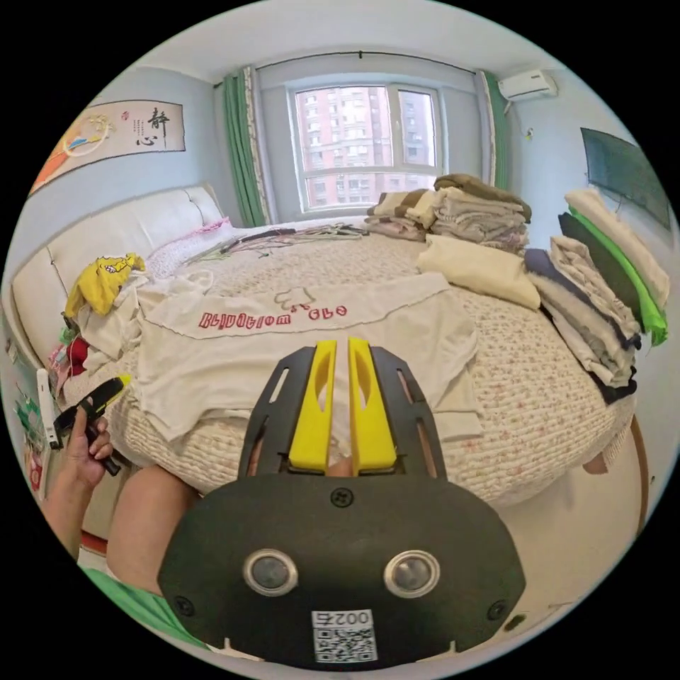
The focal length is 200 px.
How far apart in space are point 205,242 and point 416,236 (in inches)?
67.48

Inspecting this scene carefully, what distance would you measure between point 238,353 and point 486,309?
559 millimetres

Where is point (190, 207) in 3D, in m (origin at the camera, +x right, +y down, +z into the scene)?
(-1.445, -1.293, 1.269)

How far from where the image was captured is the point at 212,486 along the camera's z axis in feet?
0.689

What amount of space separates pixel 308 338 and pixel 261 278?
440 mm

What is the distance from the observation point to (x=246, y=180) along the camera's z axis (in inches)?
73.45

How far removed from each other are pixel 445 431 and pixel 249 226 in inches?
121.56

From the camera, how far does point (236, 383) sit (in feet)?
0.975

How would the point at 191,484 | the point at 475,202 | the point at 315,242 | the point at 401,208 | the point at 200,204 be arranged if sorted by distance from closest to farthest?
the point at 191,484 < the point at 475,202 < the point at 401,208 < the point at 315,242 < the point at 200,204

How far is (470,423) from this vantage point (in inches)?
8.64

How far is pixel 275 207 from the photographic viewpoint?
227.4cm

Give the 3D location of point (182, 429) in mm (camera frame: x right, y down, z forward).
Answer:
(-257, 135, 238)

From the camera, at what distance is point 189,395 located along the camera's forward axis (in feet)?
0.929

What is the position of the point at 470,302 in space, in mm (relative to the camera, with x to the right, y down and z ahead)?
(314, -104, 423)

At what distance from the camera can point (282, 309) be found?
1.529 feet

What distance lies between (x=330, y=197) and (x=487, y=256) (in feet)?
9.024

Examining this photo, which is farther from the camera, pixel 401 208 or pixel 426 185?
pixel 426 185

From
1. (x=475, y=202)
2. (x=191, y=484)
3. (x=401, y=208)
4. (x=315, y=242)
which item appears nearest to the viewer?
(x=191, y=484)

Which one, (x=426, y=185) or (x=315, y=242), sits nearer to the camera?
(x=315, y=242)

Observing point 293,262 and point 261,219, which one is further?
point 261,219

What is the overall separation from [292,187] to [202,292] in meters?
2.465

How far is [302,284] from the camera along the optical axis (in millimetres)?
582

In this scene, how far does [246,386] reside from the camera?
0.952 feet
